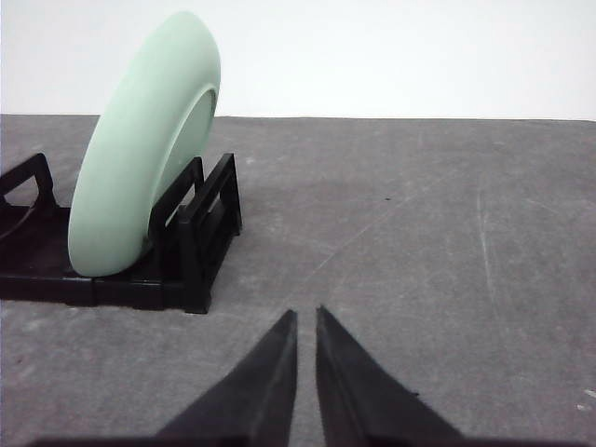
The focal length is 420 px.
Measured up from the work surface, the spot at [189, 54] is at 7 in.
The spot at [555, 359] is 0 in above the work surface.
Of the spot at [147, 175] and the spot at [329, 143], the spot at [147, 175] is higher.
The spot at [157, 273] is 1 in above the work surface.
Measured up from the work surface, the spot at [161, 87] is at 6 in.
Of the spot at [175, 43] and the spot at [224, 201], the spot at [224, 201] is lower.
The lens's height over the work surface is 8 in.
